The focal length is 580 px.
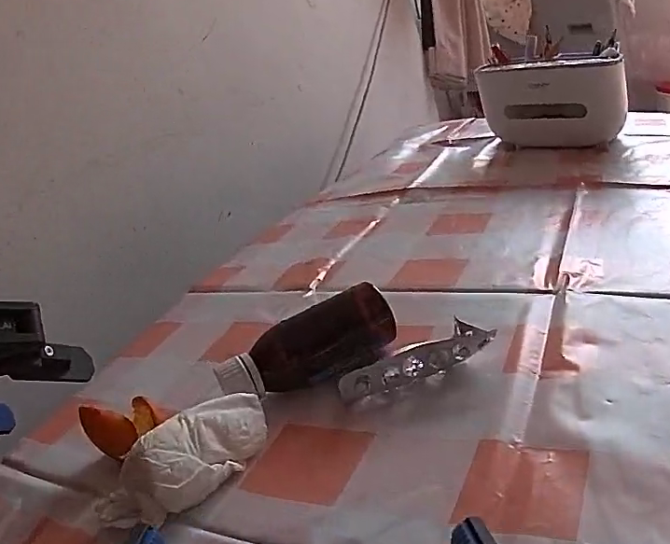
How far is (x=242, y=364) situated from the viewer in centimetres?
33.1

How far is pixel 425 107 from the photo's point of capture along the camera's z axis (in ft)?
5.256

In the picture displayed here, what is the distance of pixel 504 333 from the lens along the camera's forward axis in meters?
0.354

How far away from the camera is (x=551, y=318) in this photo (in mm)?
357

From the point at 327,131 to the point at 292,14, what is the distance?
0.252 metres

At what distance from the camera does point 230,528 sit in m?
0.251

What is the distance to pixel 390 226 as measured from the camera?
58.8cm

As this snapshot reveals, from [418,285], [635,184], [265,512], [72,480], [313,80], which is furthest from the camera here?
[313,80]

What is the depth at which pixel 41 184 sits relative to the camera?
0.611 meters

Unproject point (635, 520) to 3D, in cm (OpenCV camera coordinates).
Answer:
(12.7, 9.6, 19.8)

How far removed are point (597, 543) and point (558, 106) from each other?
24.48 inches

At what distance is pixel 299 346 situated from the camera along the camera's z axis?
338 millimetres

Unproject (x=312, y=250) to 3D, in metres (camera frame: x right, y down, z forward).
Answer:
(-0.023, -0.022, 0.575)

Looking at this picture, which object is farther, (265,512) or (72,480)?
(72,480)

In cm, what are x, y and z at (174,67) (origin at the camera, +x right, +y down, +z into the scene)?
(-23.0, -31.2, 79.6)

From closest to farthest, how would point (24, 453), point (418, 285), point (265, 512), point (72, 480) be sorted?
point (265, 512)
point (72, 480)
point (24, 453)
point (418, 285)

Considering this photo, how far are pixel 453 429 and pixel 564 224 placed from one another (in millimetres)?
290

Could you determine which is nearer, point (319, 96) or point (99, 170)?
point (99, 170)

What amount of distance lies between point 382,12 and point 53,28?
0.979 m

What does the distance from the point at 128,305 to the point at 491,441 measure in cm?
57.3

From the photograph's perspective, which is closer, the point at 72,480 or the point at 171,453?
the point at 171,453

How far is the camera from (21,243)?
587mm

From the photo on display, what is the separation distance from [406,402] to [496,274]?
165 mm
